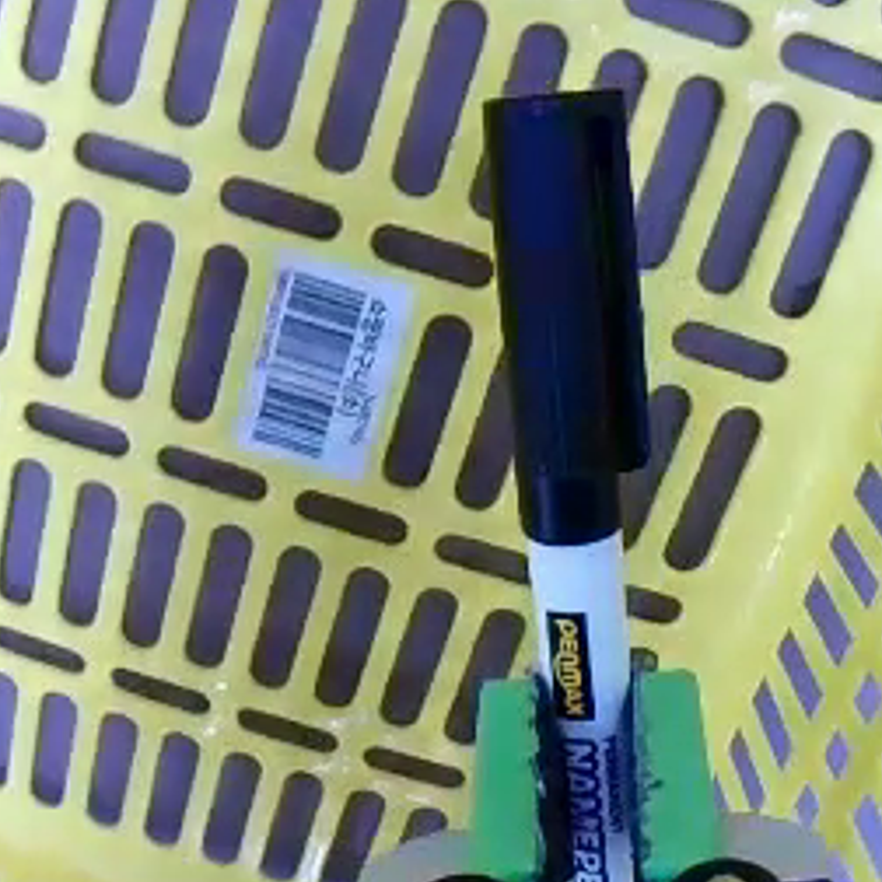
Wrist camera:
Q: Check whether the barcode label measures more than 0.05 m from side to side.
A: No
Q: how long the black cap is, in m? Reply in plain English.
A: Roughly 0.047 m.
Q: Measure the width of the black cap from the image. Measure in m. Reply in plain English.
A: Something like 0.014 m.
Q: I want the one farther from the camera, the black cap or the barcode label. Reply in plain English.
A: The barcode label is the more distant one.
Q: What's the straight distance from the black cap seen at 561,201 over to the barcode label seen at 327,362, in m? Reply in plain English.
A: Somewhere around 0.106 m.
